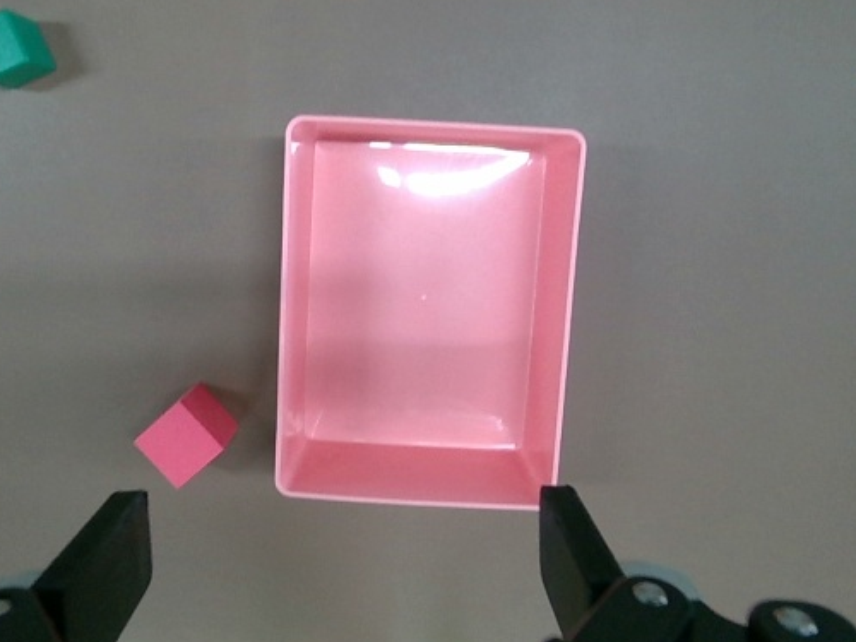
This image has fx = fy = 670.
What width must the gripper clear to close on the red cube @ (185, 437) in cm? Reply in plain English.
Answer:
The width of the red cube @ (185, 437) is 7.9 cm.
What is the distance between the red cube @ (185, 437) and the pink bin @ (430, 317), measured point to point in cm? Reply in plain English.
Answer:
The distance of the red cube @ (185, 437) from the pink bin @ (430, 317) is about 25.2 cm.
